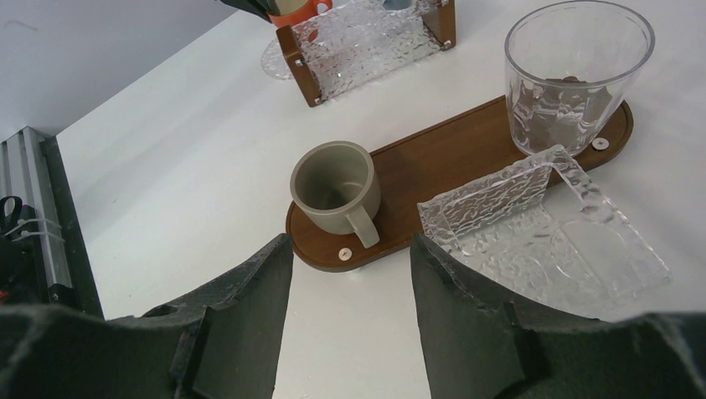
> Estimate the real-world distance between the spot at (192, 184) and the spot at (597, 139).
411 mm.
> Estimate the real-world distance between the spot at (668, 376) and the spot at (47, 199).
638 mm.
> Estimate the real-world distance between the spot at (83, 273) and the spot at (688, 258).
566 mm.
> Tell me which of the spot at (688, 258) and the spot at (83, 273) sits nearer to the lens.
The spot at (688, 258).
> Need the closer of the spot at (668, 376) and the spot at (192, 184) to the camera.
The spot at (668, 376).
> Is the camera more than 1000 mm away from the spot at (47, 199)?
No.
